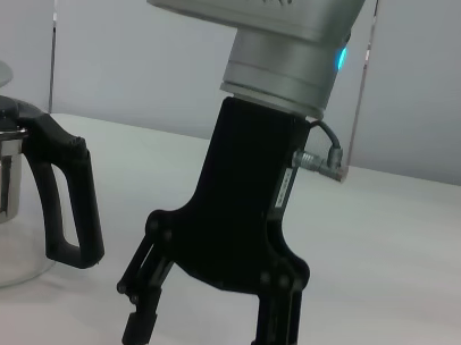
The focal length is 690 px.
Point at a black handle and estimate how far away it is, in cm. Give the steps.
Position in the image: (49, 145)
Endpoints: (47, 114), (82, 268)
Span in pixels = sqrt((82 - 47)**2 + (268 - 114)**2) = 158 px
Real span ~ 11.0 cm
Depth = focal length * real span / span in pixels = 690 * 11.0 / 158 = 48.0 cm
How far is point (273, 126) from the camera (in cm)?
31.0
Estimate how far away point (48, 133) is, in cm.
46.2
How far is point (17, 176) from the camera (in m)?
0.50
